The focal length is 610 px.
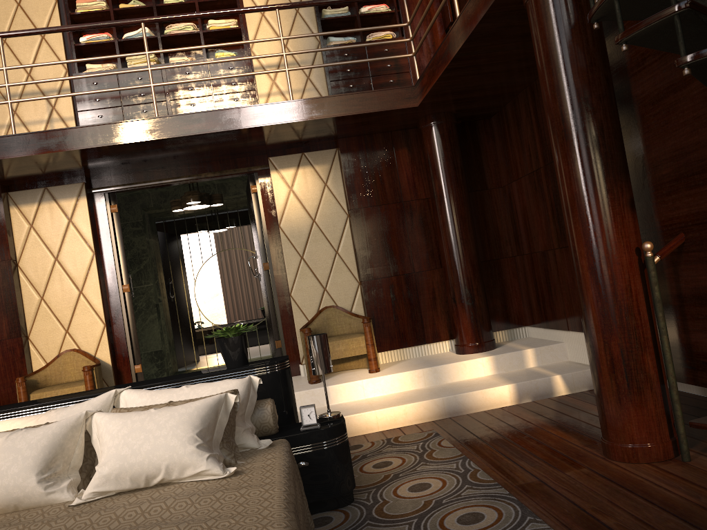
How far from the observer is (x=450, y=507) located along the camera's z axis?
2.48 meters

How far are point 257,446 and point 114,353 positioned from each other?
3.05m

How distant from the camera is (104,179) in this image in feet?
16.8

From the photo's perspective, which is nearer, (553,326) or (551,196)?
(551,196)

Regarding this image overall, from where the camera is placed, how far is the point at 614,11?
7.47 feet

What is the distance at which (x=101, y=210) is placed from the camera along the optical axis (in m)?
5.10

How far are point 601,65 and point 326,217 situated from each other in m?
2.86

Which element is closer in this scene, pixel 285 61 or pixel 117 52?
pixel 285 61

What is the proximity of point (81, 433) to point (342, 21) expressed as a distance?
4.44 metres

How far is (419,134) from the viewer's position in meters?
5.24

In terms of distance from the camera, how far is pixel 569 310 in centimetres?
443

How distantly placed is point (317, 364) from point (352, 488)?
0.56 m

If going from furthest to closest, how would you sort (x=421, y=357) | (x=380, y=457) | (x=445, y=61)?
(x=421, y=357)
(x=445, y=61)
(x=380, y=457)

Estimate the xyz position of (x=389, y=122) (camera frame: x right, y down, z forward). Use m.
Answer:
(0.29, -1.14, 4.91)

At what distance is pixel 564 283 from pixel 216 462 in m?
3.13

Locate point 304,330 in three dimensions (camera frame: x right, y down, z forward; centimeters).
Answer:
(-37, 49, 463)

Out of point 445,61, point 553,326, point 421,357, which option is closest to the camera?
point 445,61

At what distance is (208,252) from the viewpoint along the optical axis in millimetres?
6947

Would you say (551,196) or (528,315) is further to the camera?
(528,315)

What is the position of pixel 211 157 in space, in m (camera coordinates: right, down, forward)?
(-1.18, -0.89, 5.10)

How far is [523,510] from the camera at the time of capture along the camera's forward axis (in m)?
2.33

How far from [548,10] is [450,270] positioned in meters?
2.45

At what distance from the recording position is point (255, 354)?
695cm
